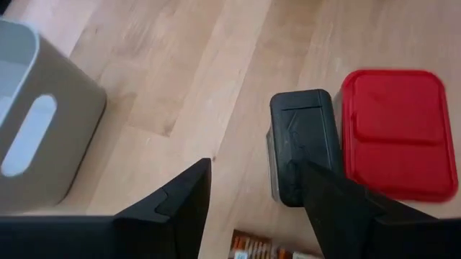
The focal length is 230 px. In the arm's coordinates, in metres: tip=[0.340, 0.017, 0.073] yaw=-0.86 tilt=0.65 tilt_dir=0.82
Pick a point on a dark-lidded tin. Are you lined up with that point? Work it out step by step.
Dark-lidded tin: pixel (302, 144)
Where the gripper would land if lowered vertically: (253, 184)
Offset right in the image ≈ 0.024 m
Offset up in the image ≈ 0.012 m
Image right, in the arm's axes = (cos(yaw), sin(yaw)) = (cos(-0.86), sin(-0.86)) = (0.652, -0.758)
Image up, in the arm's axes = (-sin(yaw), cos(yaw)) = (0.758, 0.652)
Move = offset right * image right + offset up * image up = 0.024 * (0.652, -0.758) + 0.012 * (0.758, 0.652) = (0.025, -0.010) m
New position = tip + move = (0.340, 0.017) + (0.025, -0.010) = (0.365, 0.007) m
Length of the move = sqrt(0.025^2 + (-0.010)^2) = 0.027 m
Lined up (within 0.02 m)? 0.027 >= 0.02, so no
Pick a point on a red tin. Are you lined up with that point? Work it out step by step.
Red tin: pixel (400, 133)
Where the gripper would land if lowered vertically: (253, 184)
Offset right in the image ≈ 0.069 m
Offset up in the image ≈ 0.016 m
Image right, in the arm's axes = (cos(yaw), sin(yaw)) = (cos(-0.86), sin(-0.86)) = (0.652, -0.758)
Image up, in the arm's axes = (-sin(yaw), cos(yaw)) = (0.758, 0.652)
Move = offset right * image right + offset up * image up = 0.069 * (0.652, -0.758) + 0.016 * (0.758, 0.652) = (0.057, -0.042) m
New position = tip + move = (0.340, 0.017) + (0.057, -0.042) = (0.397, -0.025) m
Length of the move = sqrt(0.057^2 + (-0.042)^2) = 0.071 m
Lined up (within 0.02 m)? 0.071 >= 0.02, so no
